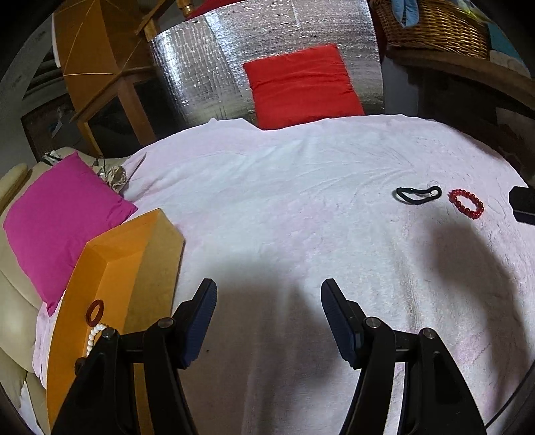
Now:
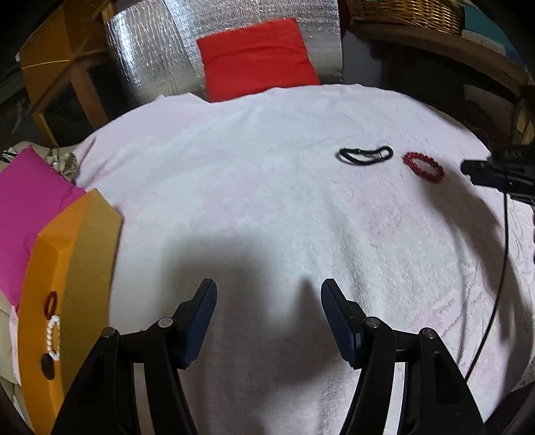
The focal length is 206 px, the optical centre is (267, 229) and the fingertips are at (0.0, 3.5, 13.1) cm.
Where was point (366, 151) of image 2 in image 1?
[419, 190]
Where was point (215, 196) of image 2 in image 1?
[283, 228]
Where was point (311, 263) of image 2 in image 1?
[376, 296]
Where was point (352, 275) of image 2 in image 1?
[409, 306]
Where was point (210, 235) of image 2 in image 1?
[281, 266]
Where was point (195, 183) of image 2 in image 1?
[261, 213]
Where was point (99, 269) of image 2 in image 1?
[162, 289]
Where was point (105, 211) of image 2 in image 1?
[169, 232]
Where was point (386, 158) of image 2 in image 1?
[435, 197]
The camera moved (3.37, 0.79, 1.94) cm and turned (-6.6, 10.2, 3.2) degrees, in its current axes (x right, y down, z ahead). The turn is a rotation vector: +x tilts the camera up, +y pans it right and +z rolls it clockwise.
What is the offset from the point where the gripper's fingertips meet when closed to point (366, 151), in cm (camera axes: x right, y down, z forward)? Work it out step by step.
Same point in image 1: (419, 190)
Lens distortion: too large to triangulate
Depth ≈ 22.4 cm
Right of the camera ≈ 12.5 cm
Down from the camera ≈ -9.9 cm
Offset = (right, down, depth) - fingertips = (12.5, -9.9, 22.4) - (0.0, 3.5, 13.1) = (12.5, -13.4, 9.3) cm
Would closing now pinch that exact spot? no
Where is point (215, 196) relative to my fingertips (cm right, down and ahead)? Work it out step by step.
Same point in image 1: (283, 228)
Lens distortion: too large to triangulate
Depth ≈ 22.7 cm
Right of the camera ≈ -5.9 cm
Down from the camera ≈ -3.8 cm
Offset = (right, down, depth) - fingertips = (-5.9, -3.8, 22.7) - (0.0, 3.5, 13.1) = (-5.9, -7.3, 9.6) cm
Would closing now pinch that exact spot? no
